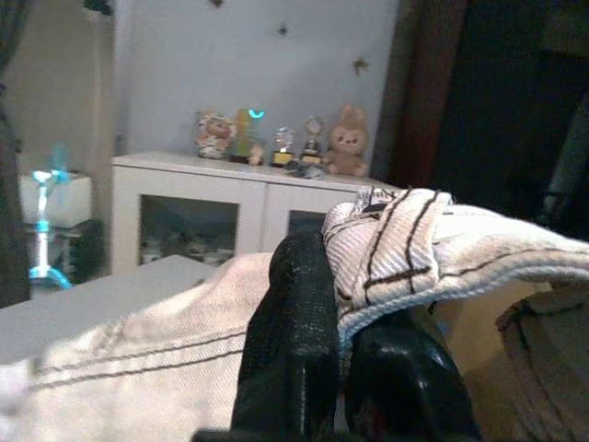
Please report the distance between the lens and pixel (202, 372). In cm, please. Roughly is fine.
10

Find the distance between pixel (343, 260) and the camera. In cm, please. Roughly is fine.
7

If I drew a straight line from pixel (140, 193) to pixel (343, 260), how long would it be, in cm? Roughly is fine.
92

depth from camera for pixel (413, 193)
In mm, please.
76

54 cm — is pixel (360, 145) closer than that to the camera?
No

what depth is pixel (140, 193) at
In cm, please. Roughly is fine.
90

